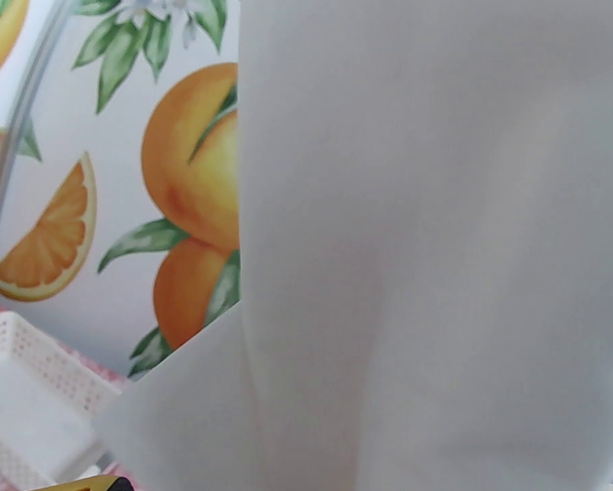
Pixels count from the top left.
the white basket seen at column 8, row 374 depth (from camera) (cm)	57.0
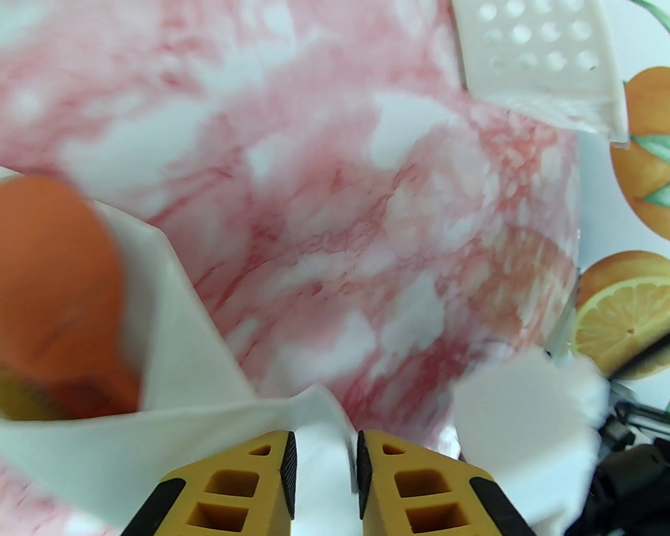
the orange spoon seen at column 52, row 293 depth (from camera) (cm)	6.0
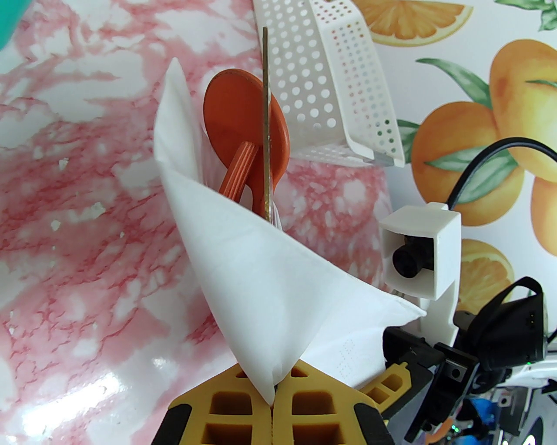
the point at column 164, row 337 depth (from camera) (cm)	18.1
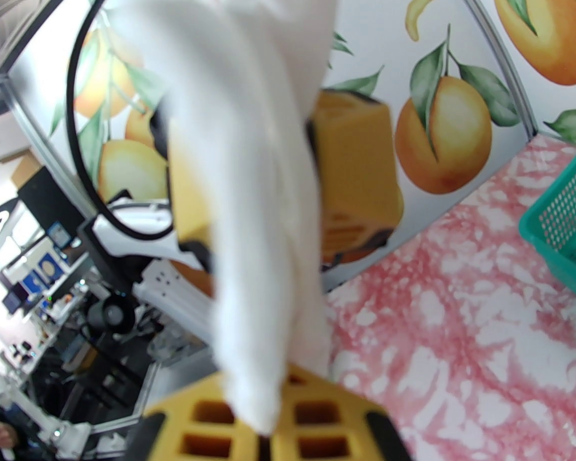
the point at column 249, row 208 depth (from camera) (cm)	6.0
